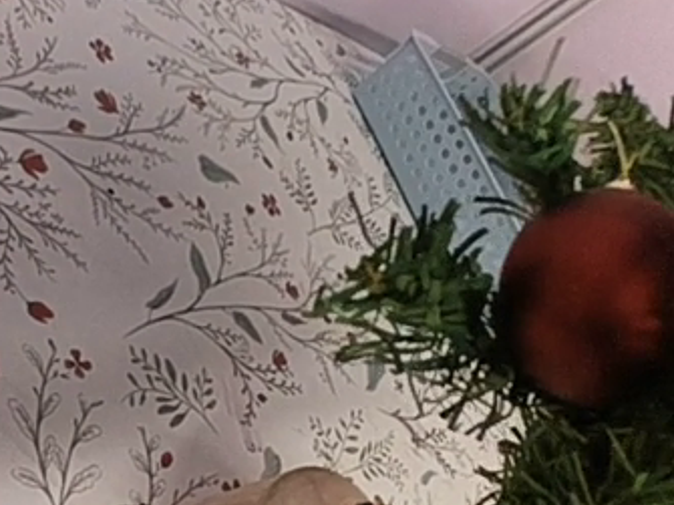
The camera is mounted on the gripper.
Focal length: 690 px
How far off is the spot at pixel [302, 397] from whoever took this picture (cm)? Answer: 37.0 centimeters
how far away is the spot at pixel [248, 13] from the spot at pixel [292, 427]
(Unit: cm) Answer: 35.4 centimeters
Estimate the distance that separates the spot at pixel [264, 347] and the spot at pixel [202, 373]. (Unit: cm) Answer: 5.2 centimeters
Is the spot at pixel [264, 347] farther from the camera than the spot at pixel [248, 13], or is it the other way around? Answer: The spot at pixel [248, 13]
